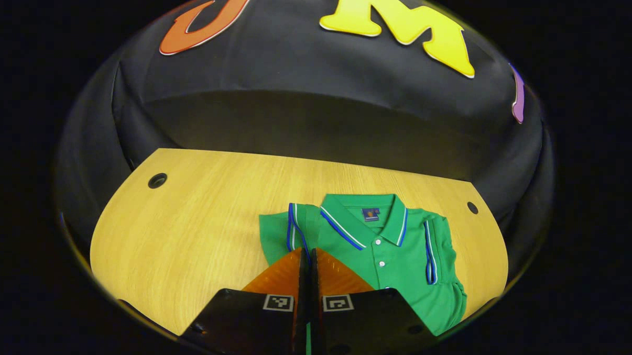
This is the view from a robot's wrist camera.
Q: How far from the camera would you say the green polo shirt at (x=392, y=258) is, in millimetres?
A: The distance between the lens and the green polo shirt at (x=392, y=258) is 195 mm.
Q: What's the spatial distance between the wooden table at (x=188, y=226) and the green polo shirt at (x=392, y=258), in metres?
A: From the wooden table at (x=188, y=226) to the green polo shirt at (x=392, y=258) it is 0.311 m.
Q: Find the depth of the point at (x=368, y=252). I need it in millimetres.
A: The camera sees the point at (x=368, y=252) at a depth of 203 mm.
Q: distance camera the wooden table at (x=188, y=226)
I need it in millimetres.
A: Seen from the camera, the wooden table at (x=188, y=226) lies at a depth of 192 mm.
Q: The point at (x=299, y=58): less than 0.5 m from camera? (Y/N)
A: Y
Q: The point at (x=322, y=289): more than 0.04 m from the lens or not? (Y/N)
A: Y
